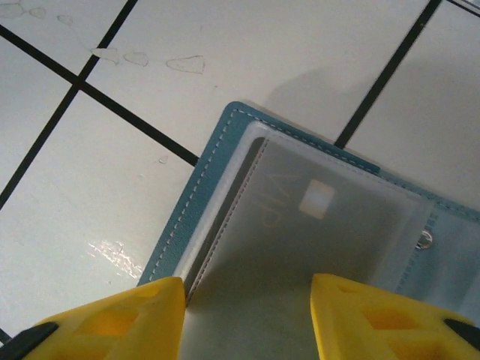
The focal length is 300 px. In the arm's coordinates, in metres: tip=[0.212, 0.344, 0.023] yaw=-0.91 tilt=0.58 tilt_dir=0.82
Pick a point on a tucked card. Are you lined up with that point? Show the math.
Tucked card: pixel (330, 232)
Spot straight below the gripper: (248, 287)
Gap right in the image ≈ 0.028 m
Gap up in the image ≈ 0.018 m
Image right, in the arm's axes = (cos(yaw), sin(yaw)) = (cos(-0.91), sin(-0.91)) = (0.614, -0.790)
Image up, in the arm's axes = (-sin(yaw), cos(yaw)) = (0.790, 0.614)
Move = gap right × image right + gap up × image up = 0.028 × (0.614, -0.790) + 0.018 × (0.790, 0.614) = (0.031, -0.011) m
New position = tip + move = (0.212, 0.344) + (0.031, -0.011) = (0.243, 0.333) m
Length of the move = √(0.031² + (-0.011)²) = 0.033 m
Lined up (within 0.02 m)? 0.033 ≥ 0.02, so no
